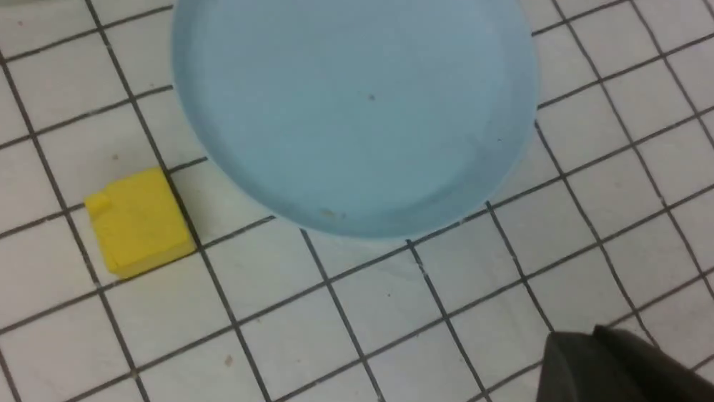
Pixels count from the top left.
Looking at this photo, what's the depth of the point at (175,172) in mm? No need to be exact. Reply in plain English. -> The point at (175,172) has a depth from the camera of 317 mm.
If you measured from the camera, would the yellow block at (139,222) or the blue plate at (351,83) be closer? Reply in plain English. -> In this photo, of the yellow block at (139,222) and the blue plate at (351,83), the one closer to the camera is the yellow block.
the depth at the point at (660,164) in mm? No need to be exact. Reply in plain English. -> The point at (660,164) is at a depth of 385 mm.
what is distance of the checked tabletop at (322,354) to the camera
(in mm) No need to be exact. Reply in plain English. -> From the lens, the checked tabletop at (322,354) is about 309 mm away.
whats closer to the camera the point at (544,72) or the point at (122,344)
Reply in plain English. -> Looking at the point at (544,72) and the point at (122,344), the camera sits closer to the point at (122,344).
Could you estimate how far the point at (605,373) is from the camera in mm? No need to be exact. Reply in plain English. -> The image puts the point at (605,373) at a depth of 101 mm.
What's the spatial distance between the blue plate at (351,83) and the point at (605,373) in mm? No need to be exact. Reply in plain English. -> The 3D distance between the blue plate at (351,83) and the point at (605,373) comes to 269 mm.
Is it the point at (650,105) or the point at (108,277) that's closer to the camera? Reply in plain English. -> Comparing the point at (650,105) and the point at (108,277), the smaller distance from the camera belongs to the point at (108,277).
